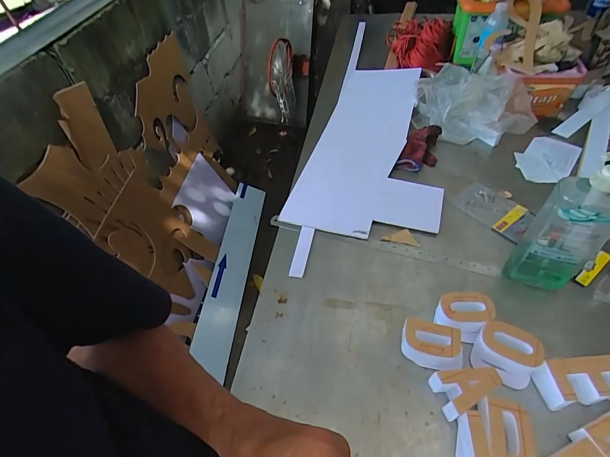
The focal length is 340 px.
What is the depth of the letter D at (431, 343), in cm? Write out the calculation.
Endpoints: (400, 346), (462, 346)
Physical size: about 9.7 cm
Size in pixels = 462 - 400 = 62 px
Depth = focal length * physical size / size in pixels = 340 * 9.7 / 62 = 53.2 cm
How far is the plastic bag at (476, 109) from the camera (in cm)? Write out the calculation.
Endpoints: (416, 98), (537, 119)
Physical size: about 32.5 cm
Size in pixels = sqrt((537 - 416)^2 + (119 - 98)^2) = 123 px
Depth = focal length * physical size / size in pixels = 340 * 32.5 / 123 = 89.8 cm
